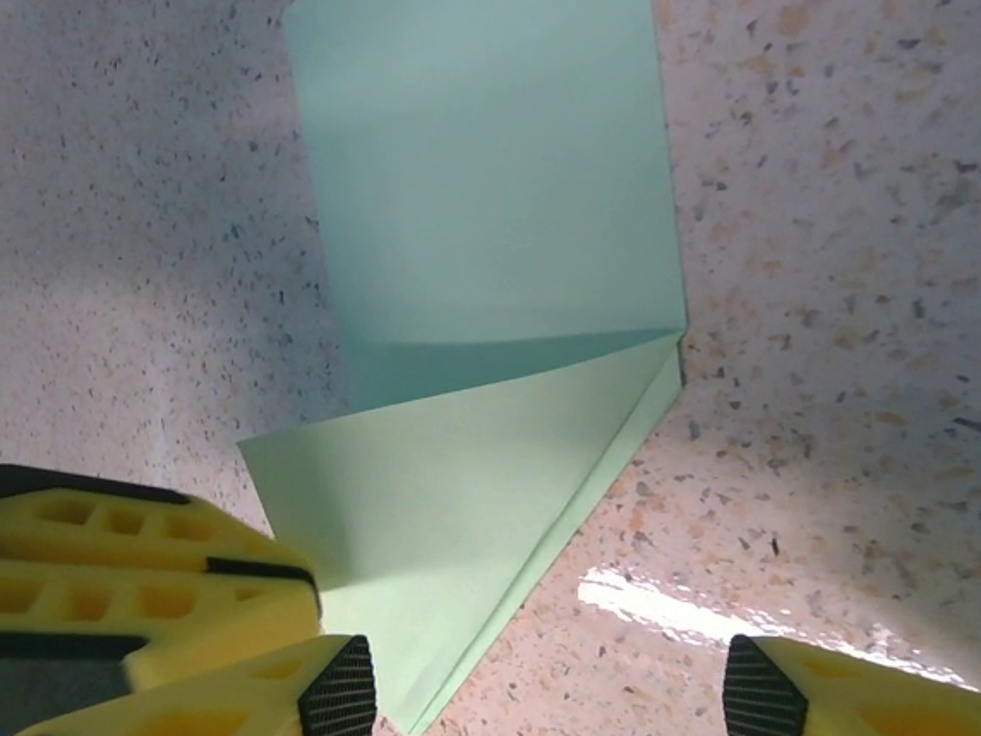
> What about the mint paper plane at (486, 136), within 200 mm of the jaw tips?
Yes.
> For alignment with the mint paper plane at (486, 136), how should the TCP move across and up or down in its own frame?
Left by 12 mm / up by 64 mm.
